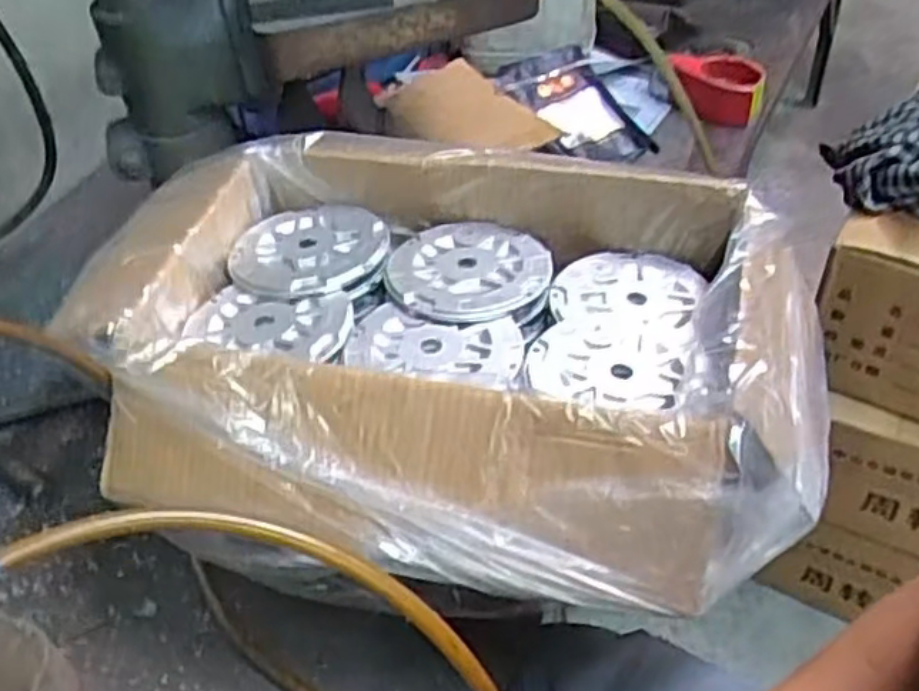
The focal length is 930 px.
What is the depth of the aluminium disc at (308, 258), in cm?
81.6
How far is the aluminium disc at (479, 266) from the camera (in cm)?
78.4
